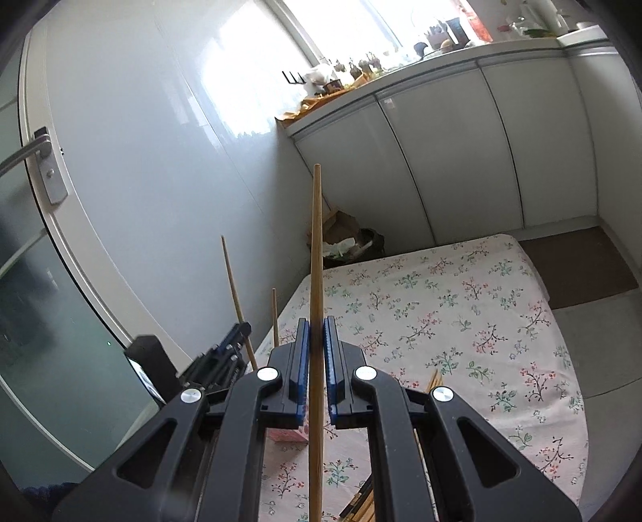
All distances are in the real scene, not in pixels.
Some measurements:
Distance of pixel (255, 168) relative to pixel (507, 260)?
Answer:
77.5 cm
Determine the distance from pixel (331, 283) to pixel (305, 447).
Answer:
42.5 cm
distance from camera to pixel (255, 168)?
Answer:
78.0 cm
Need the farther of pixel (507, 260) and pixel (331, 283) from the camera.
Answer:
Pixel (331, 283)
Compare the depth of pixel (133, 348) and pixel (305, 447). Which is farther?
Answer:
Pixel (305, 447)
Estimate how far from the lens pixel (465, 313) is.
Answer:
35.4 cm
